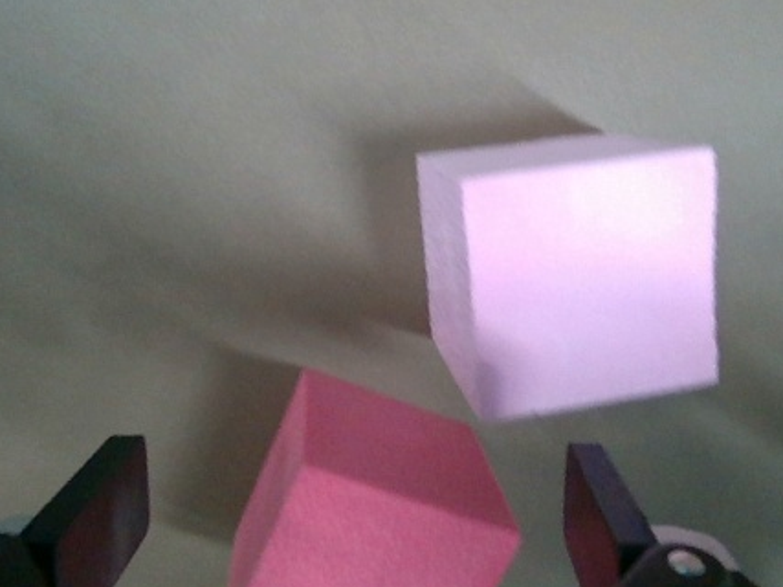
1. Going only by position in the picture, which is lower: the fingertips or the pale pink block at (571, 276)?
In the picture, the fingertips appear lower than the pale pink block at (571, 276).
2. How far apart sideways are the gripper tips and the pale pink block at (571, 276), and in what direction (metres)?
0.049m right.
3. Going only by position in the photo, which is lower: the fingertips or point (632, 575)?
Point (632, 575) is lower in the photo.
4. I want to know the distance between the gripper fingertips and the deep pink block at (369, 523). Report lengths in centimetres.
Close to 1.4cm.
